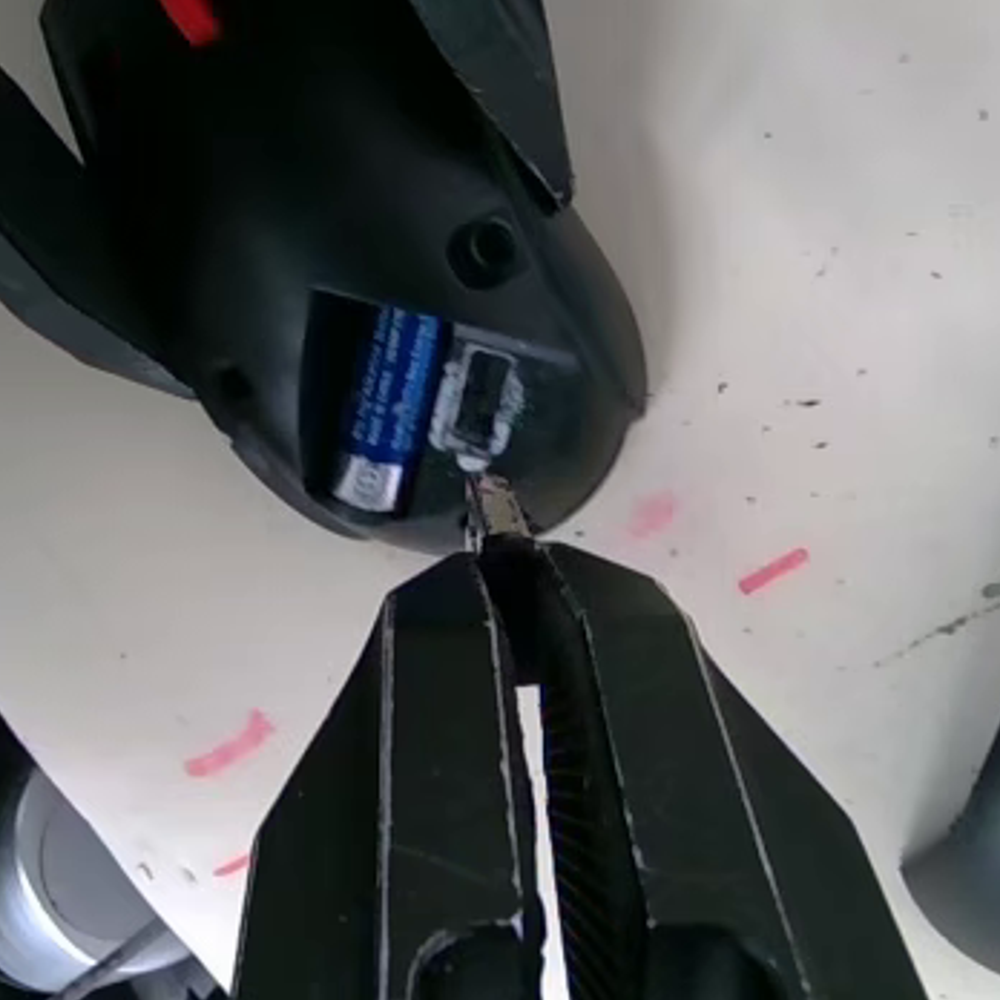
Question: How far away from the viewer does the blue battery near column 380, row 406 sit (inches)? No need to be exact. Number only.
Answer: 6

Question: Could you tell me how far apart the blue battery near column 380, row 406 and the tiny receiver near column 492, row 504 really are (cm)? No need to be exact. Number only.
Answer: 4

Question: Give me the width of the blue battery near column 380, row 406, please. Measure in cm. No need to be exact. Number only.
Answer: 1

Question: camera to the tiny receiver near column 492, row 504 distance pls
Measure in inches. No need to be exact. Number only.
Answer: 5

